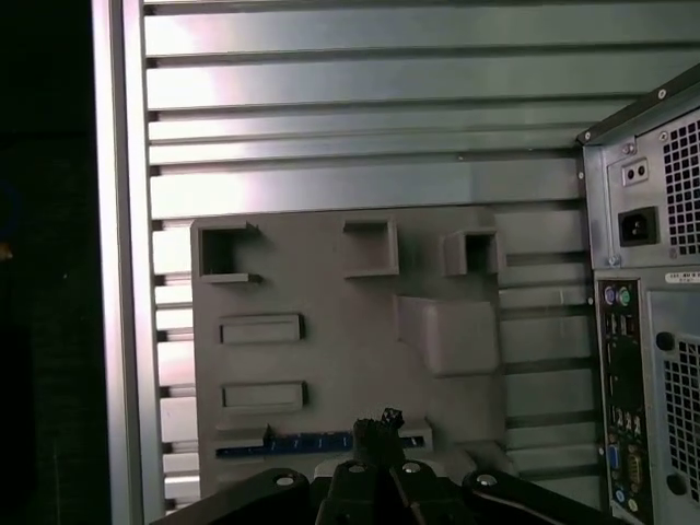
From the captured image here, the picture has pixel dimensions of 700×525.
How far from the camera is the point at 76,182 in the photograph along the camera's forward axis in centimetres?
109.2

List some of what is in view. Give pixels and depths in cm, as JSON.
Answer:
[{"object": "power socket", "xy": [637, 226], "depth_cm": 28.3}]

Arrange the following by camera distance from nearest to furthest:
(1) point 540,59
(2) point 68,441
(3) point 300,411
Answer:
1. (3) point 300,411
2. (1) point 540,59
3. (2) point 68,441

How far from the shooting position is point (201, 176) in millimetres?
311

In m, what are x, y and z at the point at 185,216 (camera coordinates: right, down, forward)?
(-0.116, -0.037, 0.309)

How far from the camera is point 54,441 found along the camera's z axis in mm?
1062

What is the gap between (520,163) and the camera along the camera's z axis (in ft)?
1.054

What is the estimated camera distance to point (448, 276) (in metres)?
0.310

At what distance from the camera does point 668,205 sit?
25.6cm

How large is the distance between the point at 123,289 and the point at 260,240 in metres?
0.105

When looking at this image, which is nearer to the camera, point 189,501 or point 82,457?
point 189,501

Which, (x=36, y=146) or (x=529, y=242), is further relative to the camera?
(x=36, y=146)

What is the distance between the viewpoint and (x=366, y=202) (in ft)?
1.032

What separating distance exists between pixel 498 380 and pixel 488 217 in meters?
0.118

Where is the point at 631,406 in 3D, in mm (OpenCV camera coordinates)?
(183, 89, 278)

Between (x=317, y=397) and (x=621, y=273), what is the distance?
8.67 inches

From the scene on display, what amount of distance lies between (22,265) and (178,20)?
1.049 metres

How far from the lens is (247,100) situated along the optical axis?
314mm
